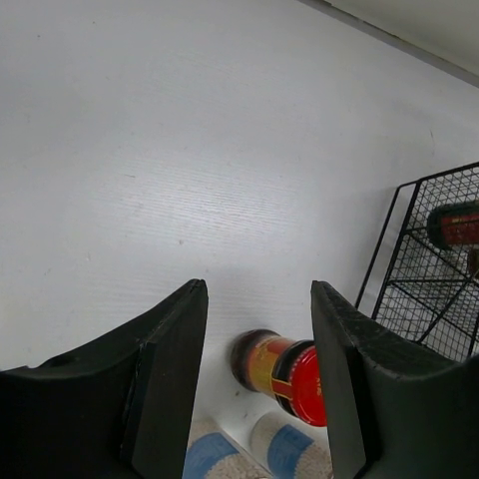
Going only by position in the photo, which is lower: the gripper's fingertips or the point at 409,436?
The point at 409,436.

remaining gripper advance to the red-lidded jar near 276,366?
Roughly 1.8 inches.

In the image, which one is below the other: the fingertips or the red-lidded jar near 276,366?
The red-lidded jar near 276,366.

